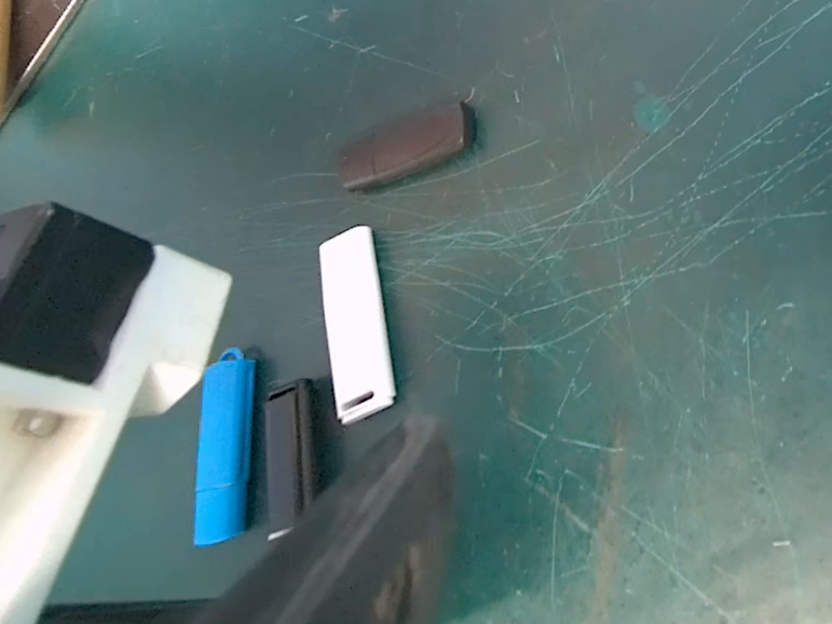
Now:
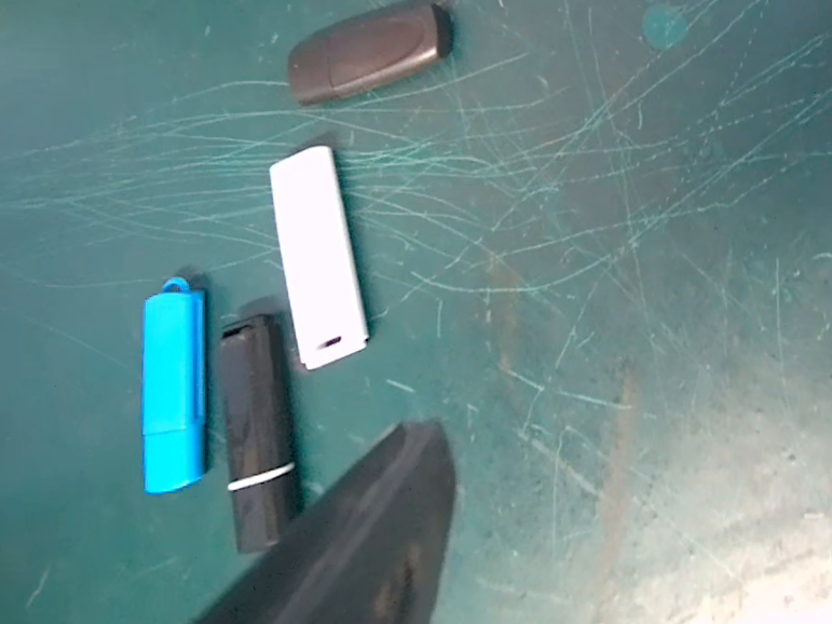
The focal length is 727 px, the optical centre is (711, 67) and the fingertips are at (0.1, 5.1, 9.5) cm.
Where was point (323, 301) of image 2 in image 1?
[358, 363]
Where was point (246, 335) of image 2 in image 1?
[290, 397]
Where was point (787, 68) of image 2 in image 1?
[753, 145]
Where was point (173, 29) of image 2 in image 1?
[242, 131]
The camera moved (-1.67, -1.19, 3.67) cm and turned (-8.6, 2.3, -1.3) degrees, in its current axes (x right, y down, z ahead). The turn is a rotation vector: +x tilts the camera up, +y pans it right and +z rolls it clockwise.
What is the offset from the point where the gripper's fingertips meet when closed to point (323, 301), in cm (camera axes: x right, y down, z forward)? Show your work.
In image 1: (358, 363)
Lens distortion: small, but non-square pixels can throw off triangulation
Depth by eye ≈ 21.5 cm
Right of the camera ≈ -11.5 cm
Down from the camera ≈ 6.5 cm
From the fingertips = (right, down, depth) - fingertips = (-11.5, 6.5, 21.5) - (0.1, 5.1, 9.5) = (-11.6, 1.4, 12.0) cm
Is that point where the fingertips would close? no
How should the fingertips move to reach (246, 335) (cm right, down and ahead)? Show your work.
In image 1: (290, 397)
Lens distortion: small, but non-square pixels can throw off triangulation
Depth by eye ≈ 21.8 cm
Right of the camera ≈ -14.0 cm
Down from the camera ≈ 7.5 cm
From the fingertips = (right, down, depth) - fingertips = (-14.0, 7.5, 21.8) - (0.1, 5.1, 9.5) = (-14.1, 2.4, 12.3) cm
Is that point where the fingertips would close? no
